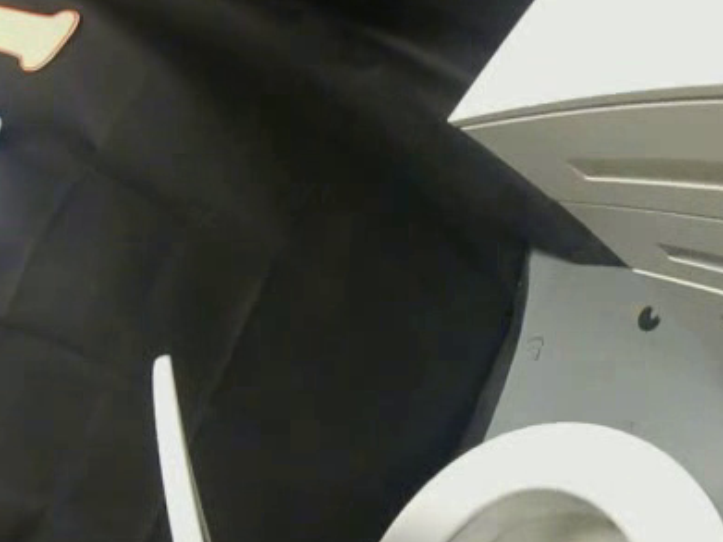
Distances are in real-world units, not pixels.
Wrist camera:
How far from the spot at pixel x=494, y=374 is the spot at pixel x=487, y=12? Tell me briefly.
Roughly 0.873 meters in a straight line.

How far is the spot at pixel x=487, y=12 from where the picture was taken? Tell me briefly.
Close to 1.012 meters.

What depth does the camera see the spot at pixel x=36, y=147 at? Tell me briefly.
That's 0.963 meters.

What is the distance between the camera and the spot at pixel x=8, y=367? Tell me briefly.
0.881 meters, roughly.

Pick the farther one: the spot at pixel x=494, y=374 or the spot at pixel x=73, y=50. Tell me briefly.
It would be the spot at pixel x=494, y=374.

